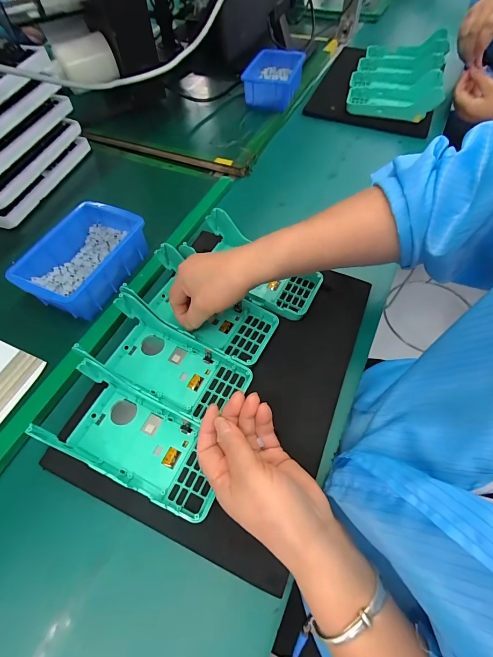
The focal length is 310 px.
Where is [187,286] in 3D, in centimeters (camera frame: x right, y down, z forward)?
(-5.9, -4.3, 31.7)

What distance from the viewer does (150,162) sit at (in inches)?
21.78

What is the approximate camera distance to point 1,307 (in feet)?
1.305

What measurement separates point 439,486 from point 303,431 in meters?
0.171

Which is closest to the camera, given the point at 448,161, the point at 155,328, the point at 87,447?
the point at 448,161

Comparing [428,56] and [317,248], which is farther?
[428,56]

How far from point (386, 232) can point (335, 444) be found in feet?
0.698

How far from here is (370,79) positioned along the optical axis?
700 mm

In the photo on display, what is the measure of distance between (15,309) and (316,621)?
44.7 cm

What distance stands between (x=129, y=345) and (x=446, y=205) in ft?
1.131

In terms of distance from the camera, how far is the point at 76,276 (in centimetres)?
39.8

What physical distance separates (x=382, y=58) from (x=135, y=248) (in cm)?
78.7

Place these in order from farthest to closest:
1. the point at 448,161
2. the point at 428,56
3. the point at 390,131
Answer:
the point at 428,56 → the point at 390,131 → the point at 448,161

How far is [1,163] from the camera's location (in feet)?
1.467

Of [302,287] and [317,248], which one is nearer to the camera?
[317,248]

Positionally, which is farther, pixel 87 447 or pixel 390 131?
pixel 390 131

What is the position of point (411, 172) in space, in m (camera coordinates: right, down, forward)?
(0.143, -0.135, 0.271)

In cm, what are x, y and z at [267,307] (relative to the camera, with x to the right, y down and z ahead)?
(2.6, -2.6, 38.7)

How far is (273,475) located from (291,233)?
0.693 ft

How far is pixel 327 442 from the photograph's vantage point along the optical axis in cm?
32.6

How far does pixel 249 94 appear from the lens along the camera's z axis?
24.77 inches

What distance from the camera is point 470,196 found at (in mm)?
265

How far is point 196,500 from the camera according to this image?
0.937 ft
